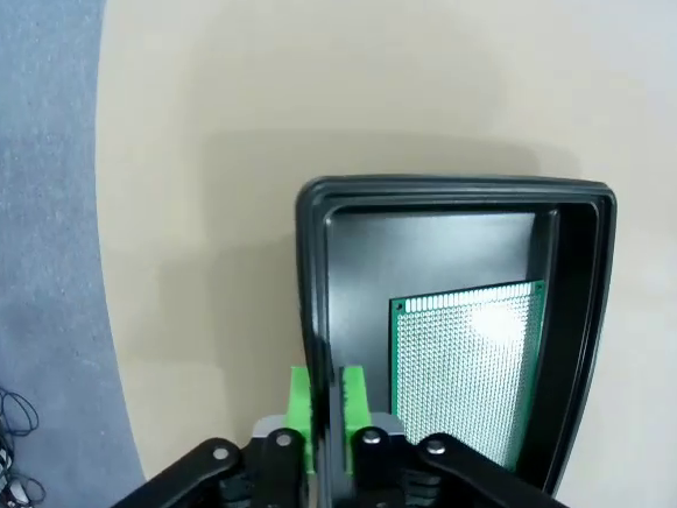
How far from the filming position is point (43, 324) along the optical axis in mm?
978

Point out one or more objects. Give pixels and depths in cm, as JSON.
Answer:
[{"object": "tray", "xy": [446, 189], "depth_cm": 12.9}]

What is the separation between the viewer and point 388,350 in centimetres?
16.4

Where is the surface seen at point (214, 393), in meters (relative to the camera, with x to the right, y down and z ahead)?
(-0.053, 0.060, 0.170)

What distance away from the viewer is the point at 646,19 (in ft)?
0.58

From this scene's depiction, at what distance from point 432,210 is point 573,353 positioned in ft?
0.32

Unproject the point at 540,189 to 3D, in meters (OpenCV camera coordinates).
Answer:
(0.071, -0.023, 0.137)

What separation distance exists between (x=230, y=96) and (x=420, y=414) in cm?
15.3

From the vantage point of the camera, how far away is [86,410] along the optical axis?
3.432 feet

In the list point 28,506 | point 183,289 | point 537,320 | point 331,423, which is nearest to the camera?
point 331,423

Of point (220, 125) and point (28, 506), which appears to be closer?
point (220, 125)

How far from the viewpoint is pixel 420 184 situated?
4.98 inches

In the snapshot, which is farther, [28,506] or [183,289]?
[28,506]

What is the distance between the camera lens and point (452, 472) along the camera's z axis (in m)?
0.09

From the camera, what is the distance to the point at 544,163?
0.586 ft

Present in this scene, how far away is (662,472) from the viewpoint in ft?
0.86

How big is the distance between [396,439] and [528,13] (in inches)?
7.54

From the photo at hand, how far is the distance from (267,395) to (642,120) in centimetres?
24.7
